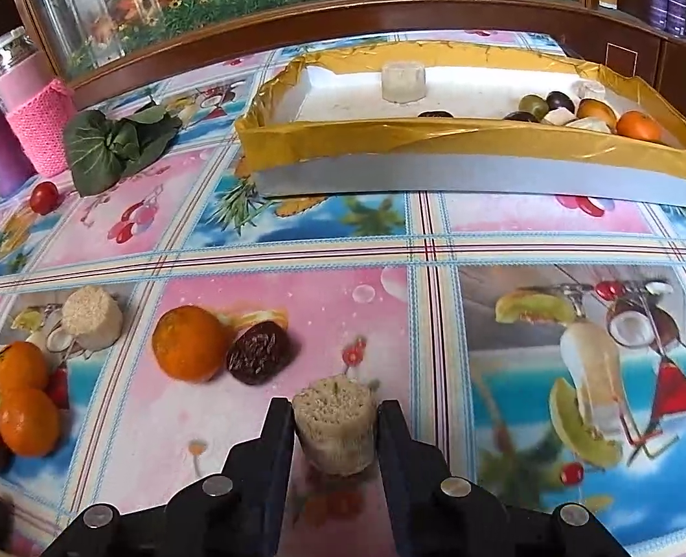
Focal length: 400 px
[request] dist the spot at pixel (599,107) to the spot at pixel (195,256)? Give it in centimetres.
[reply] 29.1 centimetres
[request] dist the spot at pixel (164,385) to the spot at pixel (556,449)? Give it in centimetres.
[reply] 15.8 centimetres
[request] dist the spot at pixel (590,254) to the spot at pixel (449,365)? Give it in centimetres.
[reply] 9.9 centimetres
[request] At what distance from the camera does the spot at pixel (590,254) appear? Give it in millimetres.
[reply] 171 millimetres
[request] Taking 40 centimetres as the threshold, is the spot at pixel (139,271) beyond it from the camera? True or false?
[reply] False
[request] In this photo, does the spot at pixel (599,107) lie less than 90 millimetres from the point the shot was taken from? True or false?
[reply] False
